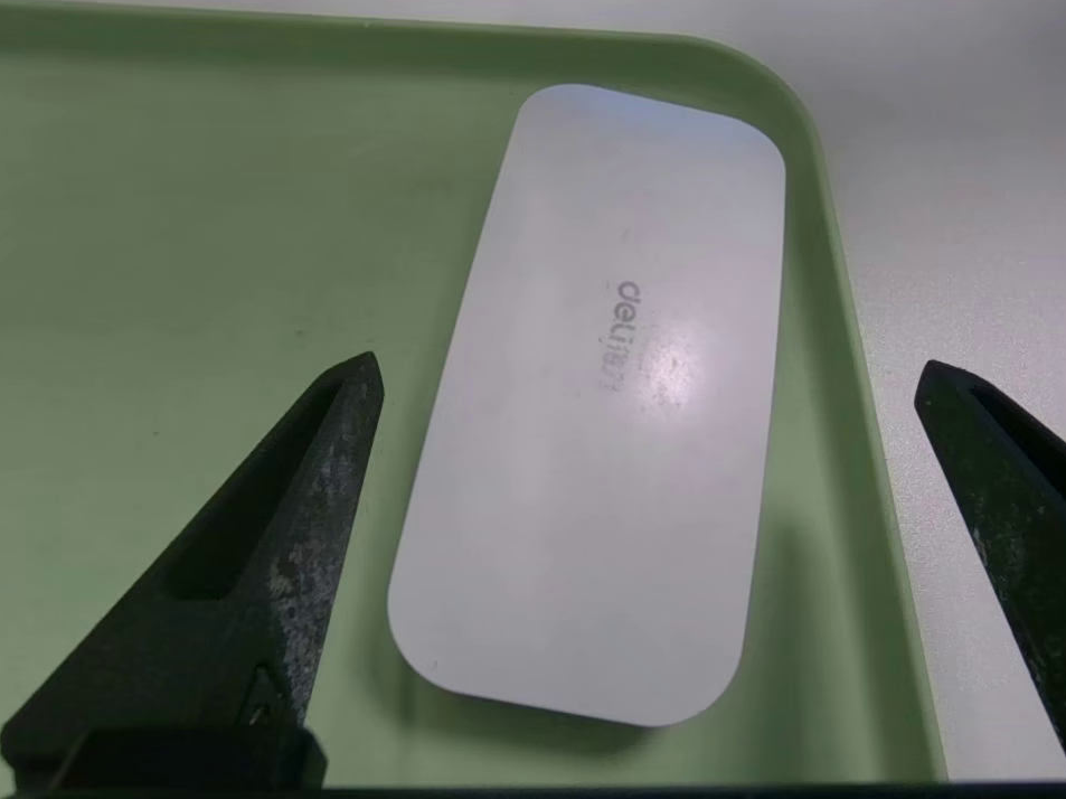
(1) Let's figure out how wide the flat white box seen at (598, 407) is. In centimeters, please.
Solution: 6.0 centimeters
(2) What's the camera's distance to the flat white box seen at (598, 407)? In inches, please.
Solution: 5.1 inches
